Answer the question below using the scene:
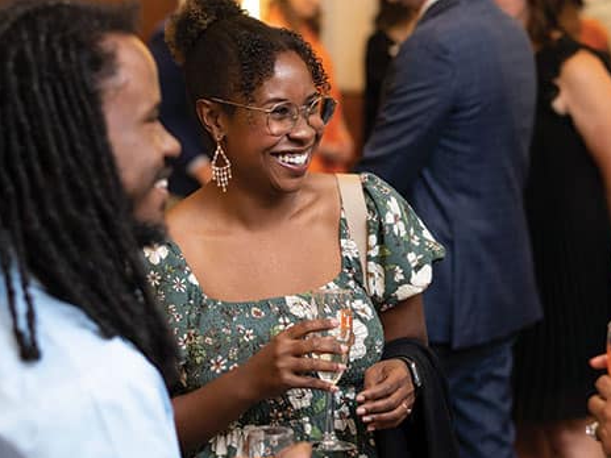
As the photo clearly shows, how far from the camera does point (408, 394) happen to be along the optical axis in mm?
2280

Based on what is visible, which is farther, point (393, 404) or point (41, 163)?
point (393, 404)

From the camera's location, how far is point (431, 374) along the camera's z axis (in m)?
2.36

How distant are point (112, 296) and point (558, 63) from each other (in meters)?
2.80

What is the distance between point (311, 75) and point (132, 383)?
1113mm

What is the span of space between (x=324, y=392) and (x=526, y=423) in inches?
78.5

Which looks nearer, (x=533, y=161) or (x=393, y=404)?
(x=393, y=404)

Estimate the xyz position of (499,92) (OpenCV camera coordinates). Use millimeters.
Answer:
(517, -363, 3647)

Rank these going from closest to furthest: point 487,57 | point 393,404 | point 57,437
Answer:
point 57,437 → point 393,404 → point 487,57

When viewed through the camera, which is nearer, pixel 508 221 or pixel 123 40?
pixel 123 40

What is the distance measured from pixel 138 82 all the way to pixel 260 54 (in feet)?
2.72

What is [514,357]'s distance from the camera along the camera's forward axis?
13.8ft

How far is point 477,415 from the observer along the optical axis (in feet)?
12.0

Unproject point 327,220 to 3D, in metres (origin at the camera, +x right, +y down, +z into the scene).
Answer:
(0.04, -0.02, 2.44)

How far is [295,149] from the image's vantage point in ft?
7.87

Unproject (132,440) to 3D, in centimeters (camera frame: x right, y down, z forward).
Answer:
(-18, 22, 147)

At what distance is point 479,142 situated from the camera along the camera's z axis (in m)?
3.64

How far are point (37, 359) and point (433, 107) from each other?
222 centimetres

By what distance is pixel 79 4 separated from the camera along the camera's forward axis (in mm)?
1645

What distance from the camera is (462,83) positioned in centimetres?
359

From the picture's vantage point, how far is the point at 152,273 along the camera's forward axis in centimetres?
231

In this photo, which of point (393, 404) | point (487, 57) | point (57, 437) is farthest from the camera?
point (487, 57)

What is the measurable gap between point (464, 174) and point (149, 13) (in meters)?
3.75
